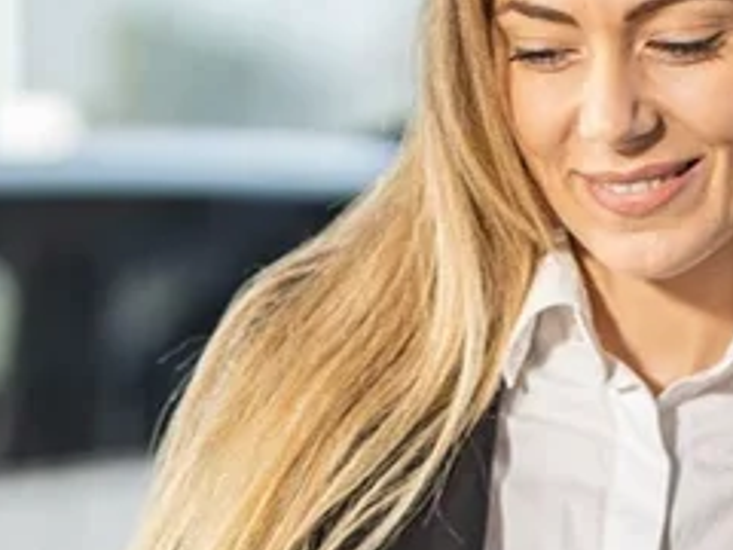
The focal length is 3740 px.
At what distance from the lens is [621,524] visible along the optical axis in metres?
1.92

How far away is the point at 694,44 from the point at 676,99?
0.03 m

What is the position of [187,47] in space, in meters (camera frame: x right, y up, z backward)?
(-0.36, 0.46, -7.58)

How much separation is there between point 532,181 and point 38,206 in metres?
2.57

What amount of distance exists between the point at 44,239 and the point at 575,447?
2.59m

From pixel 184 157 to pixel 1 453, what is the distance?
1.66ft

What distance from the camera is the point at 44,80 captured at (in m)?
7.65

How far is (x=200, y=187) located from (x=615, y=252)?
2.67 metres

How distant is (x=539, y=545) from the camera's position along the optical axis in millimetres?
1932

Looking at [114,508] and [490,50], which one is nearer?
[490,50]

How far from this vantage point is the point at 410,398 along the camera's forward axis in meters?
1.94

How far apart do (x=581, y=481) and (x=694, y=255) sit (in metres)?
0.13

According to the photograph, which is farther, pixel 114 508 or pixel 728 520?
pixel 114 508

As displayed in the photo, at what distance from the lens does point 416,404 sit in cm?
194

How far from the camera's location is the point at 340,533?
188 centimetres

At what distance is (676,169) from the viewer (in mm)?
1919

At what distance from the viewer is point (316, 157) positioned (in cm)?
474

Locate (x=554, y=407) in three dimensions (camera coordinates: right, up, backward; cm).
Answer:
(10, -7, -196)

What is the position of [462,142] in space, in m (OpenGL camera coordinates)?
(0.05, 0.07, -1.96)

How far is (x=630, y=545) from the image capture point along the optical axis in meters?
1.91
